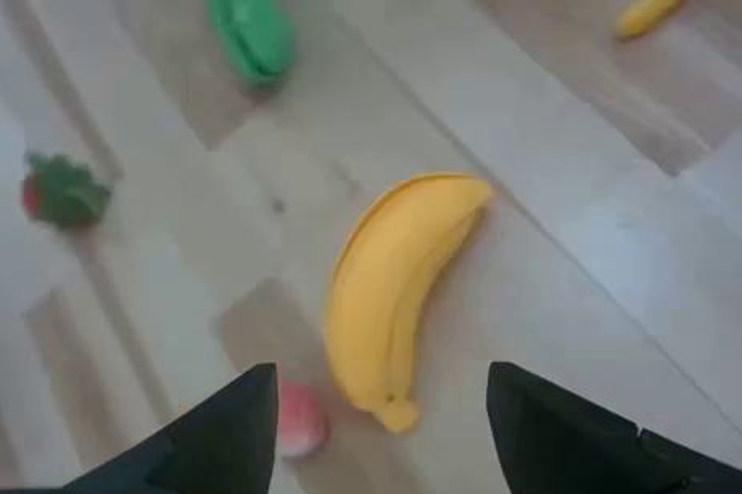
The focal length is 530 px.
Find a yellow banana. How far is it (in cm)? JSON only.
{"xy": [398, 290], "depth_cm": 17.9}
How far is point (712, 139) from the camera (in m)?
0.184
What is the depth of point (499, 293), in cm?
19.5
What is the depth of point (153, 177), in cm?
26.5
